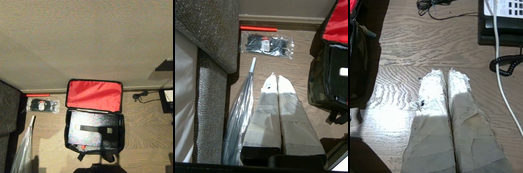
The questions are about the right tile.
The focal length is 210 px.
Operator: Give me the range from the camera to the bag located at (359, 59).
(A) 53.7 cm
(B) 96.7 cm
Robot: (A) 53.7 cm
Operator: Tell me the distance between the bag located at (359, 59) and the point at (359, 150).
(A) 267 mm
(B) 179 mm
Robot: (A) 267 mm
